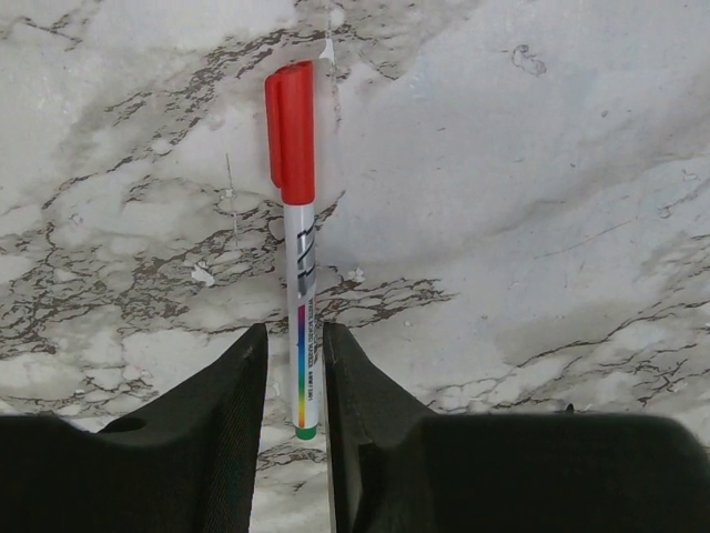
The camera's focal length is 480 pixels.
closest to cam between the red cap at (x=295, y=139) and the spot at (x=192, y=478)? The spot at (x=192, y=478)
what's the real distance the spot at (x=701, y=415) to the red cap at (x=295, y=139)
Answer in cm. 21.7 centimetres
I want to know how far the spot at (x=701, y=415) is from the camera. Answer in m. 0.224 metres
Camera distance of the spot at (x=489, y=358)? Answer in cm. 19.8 centimetres
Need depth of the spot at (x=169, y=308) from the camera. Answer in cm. 17.3 centimetres
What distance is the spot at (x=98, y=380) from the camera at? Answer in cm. 18.3 centimetres
